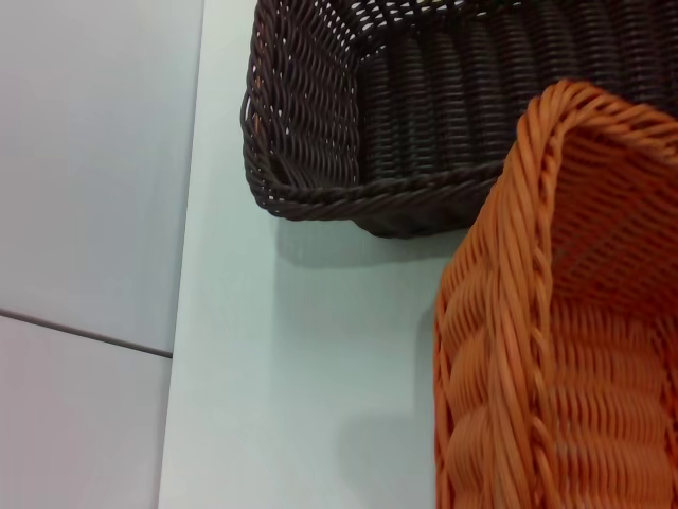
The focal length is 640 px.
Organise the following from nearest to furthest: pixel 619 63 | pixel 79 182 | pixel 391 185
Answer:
pixel 391 185, pixel 619 63, pixel 79 182

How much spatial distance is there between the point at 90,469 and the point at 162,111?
0.870 ft

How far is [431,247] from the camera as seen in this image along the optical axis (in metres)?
0.390

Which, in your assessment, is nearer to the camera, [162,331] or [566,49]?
[566,49]

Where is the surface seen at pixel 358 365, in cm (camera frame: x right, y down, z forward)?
(1.6, 6.5, 38.9)

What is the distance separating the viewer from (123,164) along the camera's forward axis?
46.1cm

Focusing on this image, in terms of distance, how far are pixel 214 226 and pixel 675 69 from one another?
0.308 meters

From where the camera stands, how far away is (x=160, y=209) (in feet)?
1.594

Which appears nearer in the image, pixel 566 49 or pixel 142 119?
pixel 566 49

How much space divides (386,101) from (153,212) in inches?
7.52

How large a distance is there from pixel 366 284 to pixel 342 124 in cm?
10.1

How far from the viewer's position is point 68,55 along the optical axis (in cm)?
42.9

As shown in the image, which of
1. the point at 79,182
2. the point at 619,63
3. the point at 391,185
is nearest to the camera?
the point at 391,185

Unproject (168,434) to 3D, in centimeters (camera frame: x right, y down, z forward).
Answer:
(-11.1, 12.0, 44.1)

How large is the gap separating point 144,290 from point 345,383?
0.167 meters

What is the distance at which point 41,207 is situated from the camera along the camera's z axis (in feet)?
1.294

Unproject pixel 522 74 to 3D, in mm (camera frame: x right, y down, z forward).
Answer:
(111, -107, 379)

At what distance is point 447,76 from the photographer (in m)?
0.402

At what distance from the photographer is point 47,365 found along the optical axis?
0.385 meters

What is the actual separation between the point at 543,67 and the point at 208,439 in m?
0.310

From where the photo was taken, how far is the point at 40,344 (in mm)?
382

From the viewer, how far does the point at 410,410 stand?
1.204 feet

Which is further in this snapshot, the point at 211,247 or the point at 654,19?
the point at 211,247
